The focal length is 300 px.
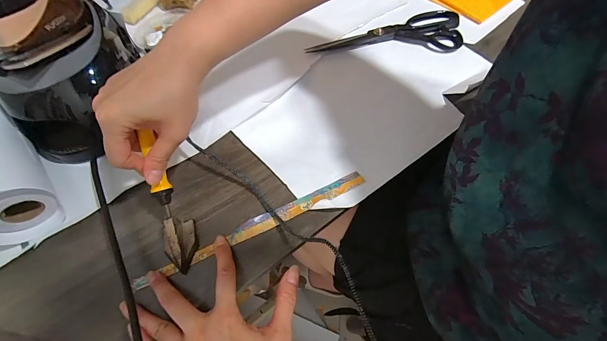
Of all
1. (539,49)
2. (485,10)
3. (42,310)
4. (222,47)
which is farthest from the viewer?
(485,10)

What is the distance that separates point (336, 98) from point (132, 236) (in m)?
0.305

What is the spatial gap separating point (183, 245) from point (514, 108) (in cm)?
32.2

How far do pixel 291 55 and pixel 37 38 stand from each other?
0.290 meters

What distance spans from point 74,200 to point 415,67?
0.486 metres

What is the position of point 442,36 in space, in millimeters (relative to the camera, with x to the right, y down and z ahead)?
(209, -203, 446)

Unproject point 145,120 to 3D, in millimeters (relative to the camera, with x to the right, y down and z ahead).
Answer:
(-138, -44, 259)

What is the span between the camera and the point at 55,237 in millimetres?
335

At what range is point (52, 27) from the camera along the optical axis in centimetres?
31.8

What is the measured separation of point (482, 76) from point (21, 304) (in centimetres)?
61.4

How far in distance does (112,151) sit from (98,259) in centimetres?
13.7

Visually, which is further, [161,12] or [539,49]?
[161,12]

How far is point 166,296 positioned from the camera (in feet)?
0.918

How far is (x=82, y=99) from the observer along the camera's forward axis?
373 millimetres

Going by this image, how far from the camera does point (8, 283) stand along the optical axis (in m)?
0.315

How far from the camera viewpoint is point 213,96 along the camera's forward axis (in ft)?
1.366

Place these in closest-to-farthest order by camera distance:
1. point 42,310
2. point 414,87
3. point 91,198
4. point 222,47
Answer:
point 222,47, point 42,310, point 91,198, point 414,87

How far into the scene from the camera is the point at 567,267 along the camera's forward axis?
0.179 metres

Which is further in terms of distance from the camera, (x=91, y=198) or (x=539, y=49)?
(x=91, y=198)

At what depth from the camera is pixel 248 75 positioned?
42.8cm

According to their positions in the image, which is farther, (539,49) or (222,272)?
(222,272)

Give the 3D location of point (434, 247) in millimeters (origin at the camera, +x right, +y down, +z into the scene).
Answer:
(150, 88, 338)

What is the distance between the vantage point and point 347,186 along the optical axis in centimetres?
35.0
